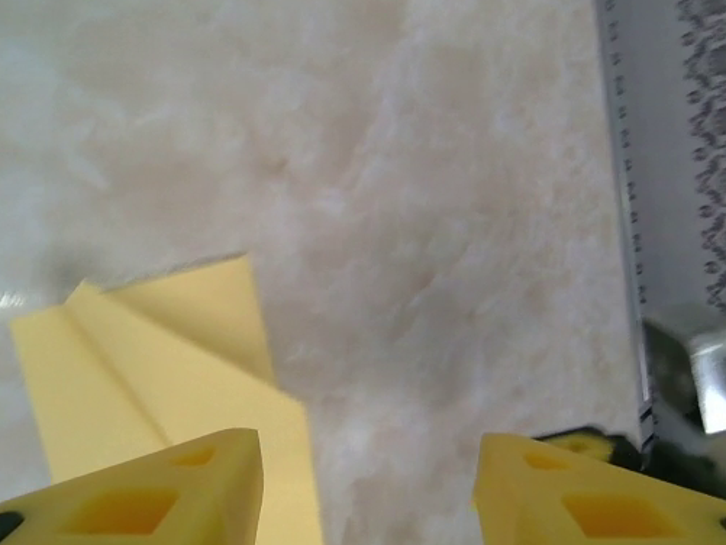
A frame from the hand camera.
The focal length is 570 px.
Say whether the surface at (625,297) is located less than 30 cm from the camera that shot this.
nope
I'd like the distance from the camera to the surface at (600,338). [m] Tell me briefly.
The distance between the lens and the surface at (600,338) is 0.497 m.
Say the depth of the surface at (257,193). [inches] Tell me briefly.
The surface at (257,193) sits 10.1 in from the camera.
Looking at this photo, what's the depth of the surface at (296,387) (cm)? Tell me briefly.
In camera coordinates, the surface at (296,387) has a depth of 27.0 cm.
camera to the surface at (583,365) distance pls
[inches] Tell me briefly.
The distance from the camera to the surface at (583,365) is 18.6 in.
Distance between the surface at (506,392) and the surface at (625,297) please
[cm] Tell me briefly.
As the crow flies, the surface at (506,392) to the surface at (625,297) is 21.5 cm.
